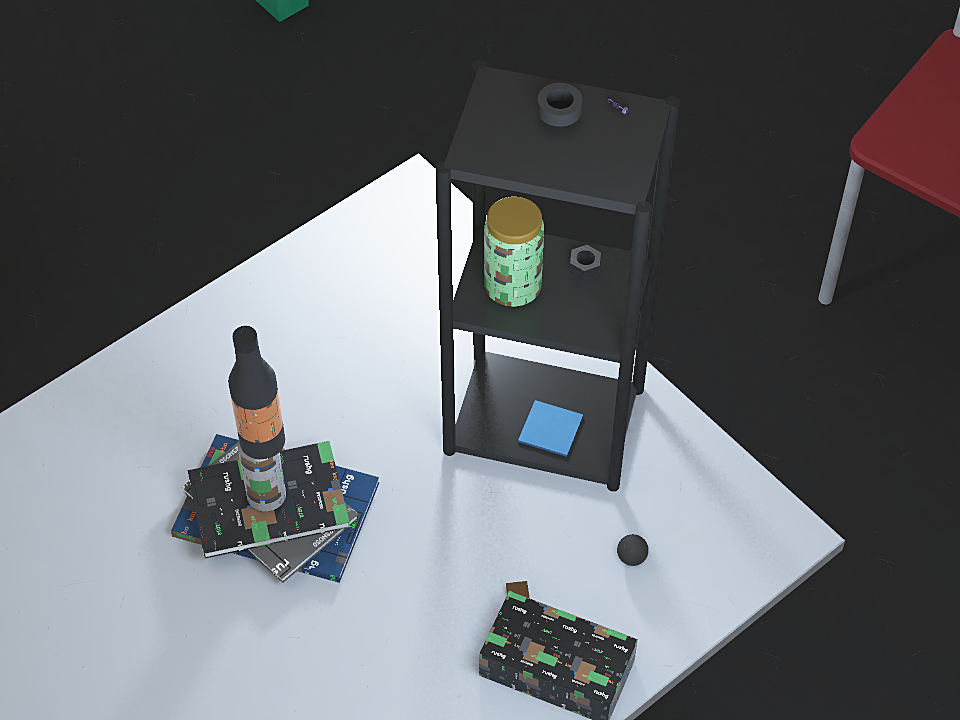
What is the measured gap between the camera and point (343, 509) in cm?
255.9

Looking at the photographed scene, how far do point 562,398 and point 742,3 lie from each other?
1966 mm

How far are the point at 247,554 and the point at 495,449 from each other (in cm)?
37.6

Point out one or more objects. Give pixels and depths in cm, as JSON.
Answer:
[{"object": "box", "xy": [557, 657], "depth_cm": 240.4}, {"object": "tile", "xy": [550, 428], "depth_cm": 265.8}]

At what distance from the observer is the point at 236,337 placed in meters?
2.27

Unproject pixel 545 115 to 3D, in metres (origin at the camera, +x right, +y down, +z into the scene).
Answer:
(0.077, -0.287, 2.206)

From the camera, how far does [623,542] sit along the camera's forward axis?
2531 mm

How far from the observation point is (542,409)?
2.68 meters

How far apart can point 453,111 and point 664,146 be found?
6.345 feet

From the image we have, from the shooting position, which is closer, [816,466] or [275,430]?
[275,430]

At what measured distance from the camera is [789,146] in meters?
4.12

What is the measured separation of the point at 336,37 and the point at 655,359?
1.14 m

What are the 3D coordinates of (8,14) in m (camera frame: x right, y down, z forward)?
(-1.093, -0.801, 4.357)

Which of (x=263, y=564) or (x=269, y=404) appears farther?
(x=263, y=564)

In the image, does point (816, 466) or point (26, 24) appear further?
point (26, 24)

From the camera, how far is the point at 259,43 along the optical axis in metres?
4.30

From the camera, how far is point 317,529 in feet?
8.34

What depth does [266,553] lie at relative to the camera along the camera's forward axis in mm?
2534
